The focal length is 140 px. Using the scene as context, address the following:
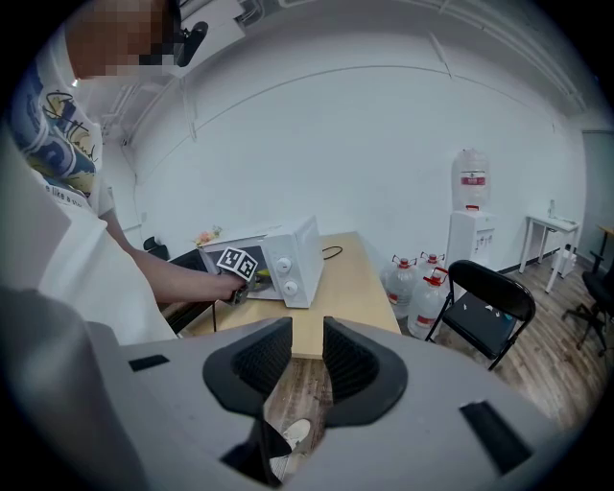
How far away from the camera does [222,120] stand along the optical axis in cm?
98.1

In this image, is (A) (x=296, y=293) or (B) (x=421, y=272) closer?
(A) (x=296, y=293)

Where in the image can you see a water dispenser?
(469, 206)

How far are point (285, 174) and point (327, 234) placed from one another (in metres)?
0.589

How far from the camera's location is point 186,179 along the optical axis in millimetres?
1221

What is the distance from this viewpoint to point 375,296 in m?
0.427

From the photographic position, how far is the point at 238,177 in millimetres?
1135

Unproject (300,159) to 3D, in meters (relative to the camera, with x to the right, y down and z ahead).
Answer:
(-0.055, -0.659, 1.015)

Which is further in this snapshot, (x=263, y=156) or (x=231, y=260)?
(x=263, y=156)

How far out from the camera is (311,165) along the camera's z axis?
1.017 m

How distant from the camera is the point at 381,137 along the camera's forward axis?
85.9 centimetres

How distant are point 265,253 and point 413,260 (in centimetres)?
117.3

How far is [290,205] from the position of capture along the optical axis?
3.750 ft

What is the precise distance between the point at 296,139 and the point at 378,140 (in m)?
0.613

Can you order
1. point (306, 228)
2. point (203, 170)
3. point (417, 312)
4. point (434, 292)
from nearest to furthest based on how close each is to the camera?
point (306, 228) → point (434, 292) → point (417, 312) → point (203, 170)

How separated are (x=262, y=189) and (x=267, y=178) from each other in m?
0.096

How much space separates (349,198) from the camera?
1046 millimetres

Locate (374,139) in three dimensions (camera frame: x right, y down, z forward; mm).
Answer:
(490, -783, 874)
